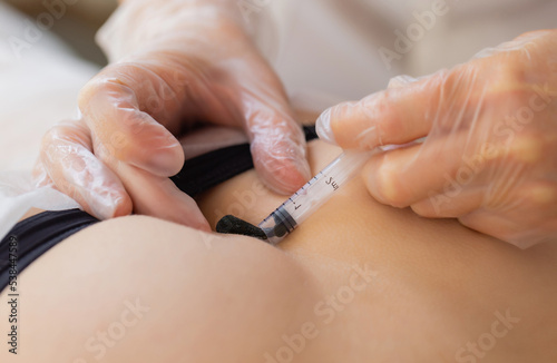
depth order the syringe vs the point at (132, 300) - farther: the syringe
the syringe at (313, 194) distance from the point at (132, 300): 0.070 metres
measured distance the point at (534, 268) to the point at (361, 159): 0.062 metres
